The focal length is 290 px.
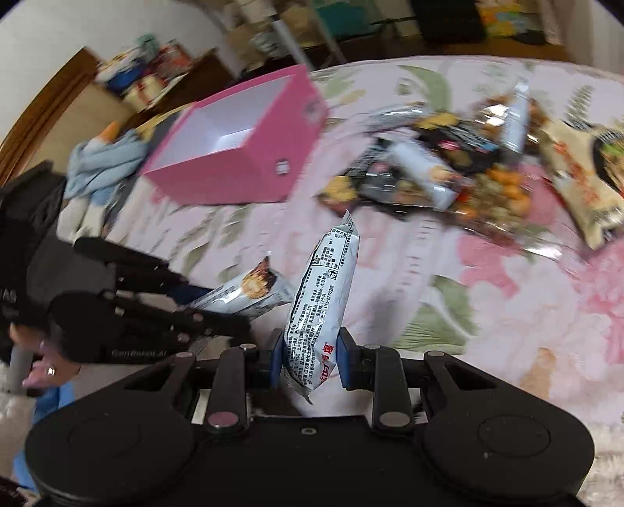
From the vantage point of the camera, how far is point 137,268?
0.199 m

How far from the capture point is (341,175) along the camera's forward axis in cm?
34.9

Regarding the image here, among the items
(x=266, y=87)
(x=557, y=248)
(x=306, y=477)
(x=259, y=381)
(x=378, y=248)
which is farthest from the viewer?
(x=266, y=87)

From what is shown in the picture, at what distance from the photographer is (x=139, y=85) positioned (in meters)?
0.993

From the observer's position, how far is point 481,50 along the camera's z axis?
943 millimetres

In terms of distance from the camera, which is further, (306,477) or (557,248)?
(557,248)

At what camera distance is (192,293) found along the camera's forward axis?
22.6 centimetres

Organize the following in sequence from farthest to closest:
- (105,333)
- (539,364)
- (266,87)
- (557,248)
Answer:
(266,87), (557,248), (539,364), (105,333)

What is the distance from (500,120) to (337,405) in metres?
0.358

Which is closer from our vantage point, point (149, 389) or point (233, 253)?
point (149, 389)

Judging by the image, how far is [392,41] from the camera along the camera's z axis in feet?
4.197

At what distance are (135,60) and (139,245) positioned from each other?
1078 mm

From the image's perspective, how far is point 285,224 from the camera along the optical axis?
1.238ft

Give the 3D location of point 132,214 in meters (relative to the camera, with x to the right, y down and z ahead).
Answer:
(-0.504, -0.161, 0.715)

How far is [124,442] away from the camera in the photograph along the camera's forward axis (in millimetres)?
42

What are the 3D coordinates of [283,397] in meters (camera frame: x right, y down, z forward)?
(-0.024, 0.127, 0.270)

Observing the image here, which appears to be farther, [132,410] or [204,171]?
[204,171]

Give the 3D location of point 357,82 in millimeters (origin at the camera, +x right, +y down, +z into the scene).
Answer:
(93, -354, 460)

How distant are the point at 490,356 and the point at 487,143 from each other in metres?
0.204

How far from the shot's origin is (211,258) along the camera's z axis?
423 mm

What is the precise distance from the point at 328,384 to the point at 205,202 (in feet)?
1.241

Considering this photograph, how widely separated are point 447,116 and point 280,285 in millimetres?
279

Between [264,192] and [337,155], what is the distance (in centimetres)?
11.7
